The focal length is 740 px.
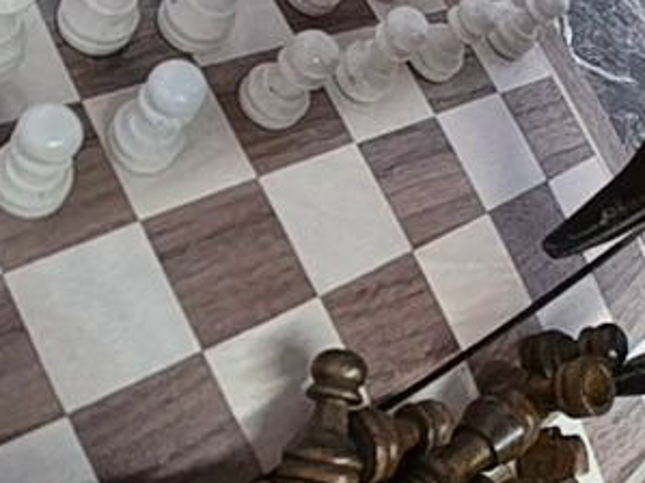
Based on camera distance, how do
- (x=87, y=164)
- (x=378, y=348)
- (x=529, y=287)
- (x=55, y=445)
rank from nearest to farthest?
(x=55, y=445) → (x=87, y=164) → (x=378, y=348) → (x=529, y=287)

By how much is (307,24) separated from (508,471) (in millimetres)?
125

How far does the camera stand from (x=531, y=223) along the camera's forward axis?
207mm

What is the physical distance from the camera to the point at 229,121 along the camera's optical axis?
6.60 inches

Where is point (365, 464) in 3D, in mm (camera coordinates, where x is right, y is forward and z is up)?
(9, 141, -43)

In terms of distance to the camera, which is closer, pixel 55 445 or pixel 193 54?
pixel 55 445

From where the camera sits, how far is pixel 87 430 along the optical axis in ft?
0.425

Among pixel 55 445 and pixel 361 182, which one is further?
pixel 361 182

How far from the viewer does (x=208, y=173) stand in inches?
6.31

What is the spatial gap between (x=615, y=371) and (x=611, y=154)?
95mm

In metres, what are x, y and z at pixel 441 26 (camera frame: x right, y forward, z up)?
(0.034, 0.197, 0.058)

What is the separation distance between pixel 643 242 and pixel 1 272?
0.198 m

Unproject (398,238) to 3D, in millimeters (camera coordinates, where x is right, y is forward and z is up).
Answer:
(18, 180, 1)

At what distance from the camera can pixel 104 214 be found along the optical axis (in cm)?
14.5

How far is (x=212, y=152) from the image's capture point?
0.533 ft

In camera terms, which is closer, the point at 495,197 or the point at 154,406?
the point at 154,406

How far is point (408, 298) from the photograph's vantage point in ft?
0.579

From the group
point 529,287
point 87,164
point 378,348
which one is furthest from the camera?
point 529,287

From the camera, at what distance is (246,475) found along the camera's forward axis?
142 mm

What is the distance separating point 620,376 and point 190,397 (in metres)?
0.104

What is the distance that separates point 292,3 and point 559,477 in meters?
0.137

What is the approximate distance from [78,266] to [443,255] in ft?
0.299

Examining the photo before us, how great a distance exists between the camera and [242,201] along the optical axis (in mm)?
162
